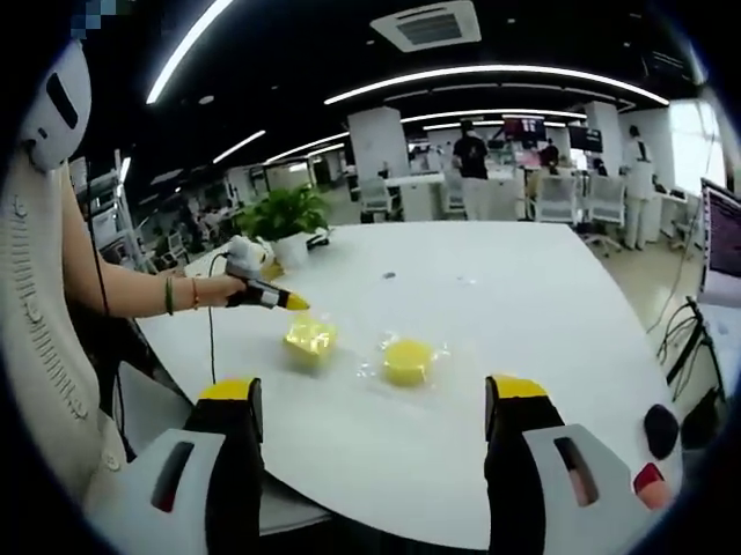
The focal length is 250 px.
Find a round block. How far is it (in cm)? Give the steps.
Pixel: (406, 359)
Opposite edges: (383, 363), (431, 363)
Size in pixels = 431 − 383 = 48 px
Actual size ≈ 7.5 cm
Depth = focal length × actual size / size in pixels = 250 × 7.5 / 48 = 39.1 cm
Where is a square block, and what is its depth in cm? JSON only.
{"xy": [309, 337], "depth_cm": 45.8}
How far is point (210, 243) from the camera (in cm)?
465.9
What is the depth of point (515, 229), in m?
0.90
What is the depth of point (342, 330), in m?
0.53
